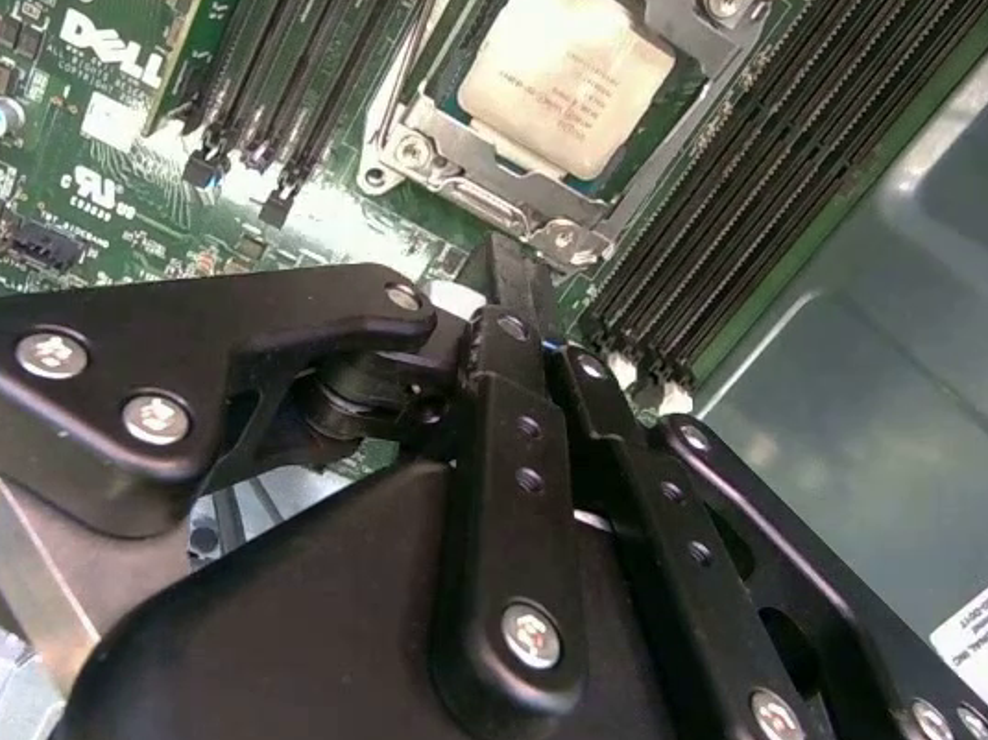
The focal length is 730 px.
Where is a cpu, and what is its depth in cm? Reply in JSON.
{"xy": [564, 74], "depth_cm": 18.0}
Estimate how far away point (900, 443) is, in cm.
16.0
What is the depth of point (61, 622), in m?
0.062
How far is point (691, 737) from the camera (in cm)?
6.6
